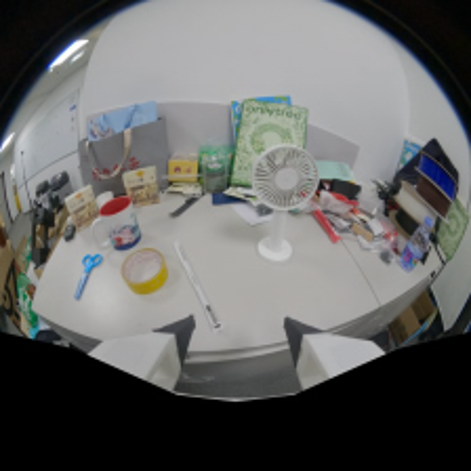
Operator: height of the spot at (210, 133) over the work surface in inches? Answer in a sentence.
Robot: Its height is 6.8 in.
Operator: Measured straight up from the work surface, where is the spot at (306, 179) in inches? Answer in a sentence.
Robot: Its height is 6.4 in.
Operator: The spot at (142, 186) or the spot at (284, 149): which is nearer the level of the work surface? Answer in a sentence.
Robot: The spot at (142, 186) is lower.
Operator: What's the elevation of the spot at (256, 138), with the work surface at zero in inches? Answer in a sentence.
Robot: It's 6.8 in up.
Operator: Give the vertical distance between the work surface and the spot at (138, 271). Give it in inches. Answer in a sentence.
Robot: It's 0.0 in up.
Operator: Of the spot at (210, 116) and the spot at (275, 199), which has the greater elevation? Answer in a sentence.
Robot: It's the spot at (210, 116).
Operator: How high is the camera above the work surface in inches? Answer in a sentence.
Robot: It's 10.1 in up.
